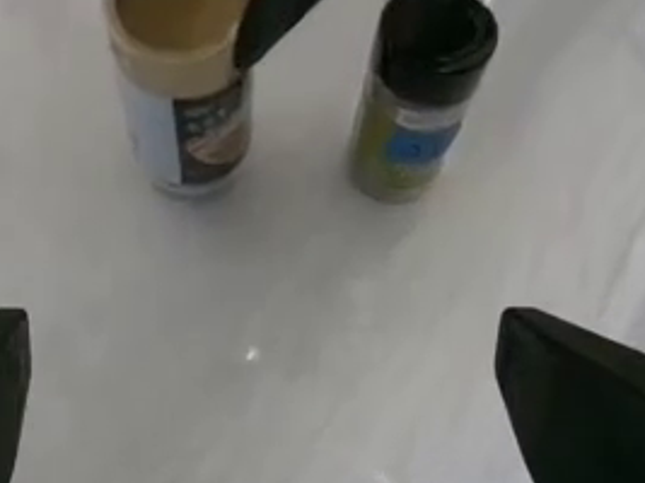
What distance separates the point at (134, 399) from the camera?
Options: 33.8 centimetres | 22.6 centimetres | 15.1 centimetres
33.8 centimetres
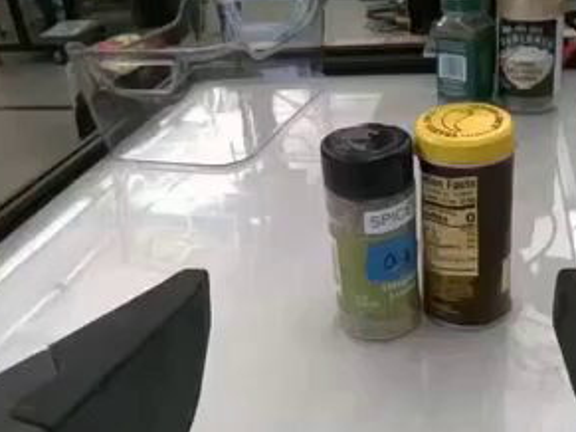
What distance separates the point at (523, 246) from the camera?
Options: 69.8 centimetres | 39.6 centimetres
39.6 centimetres
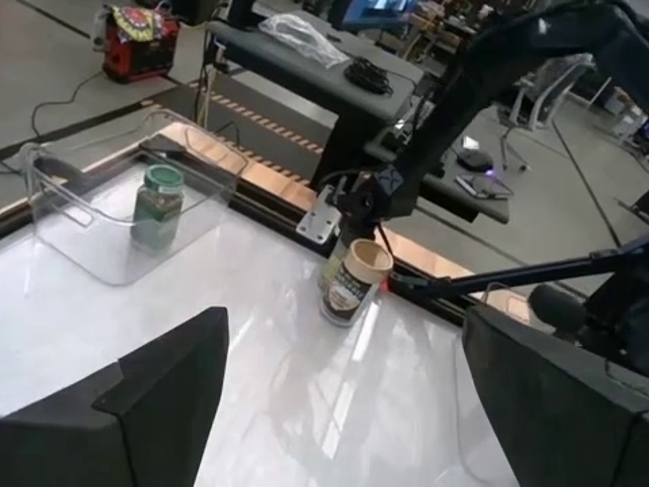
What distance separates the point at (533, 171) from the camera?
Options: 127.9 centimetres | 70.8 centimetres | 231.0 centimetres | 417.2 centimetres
417.2 centimetres
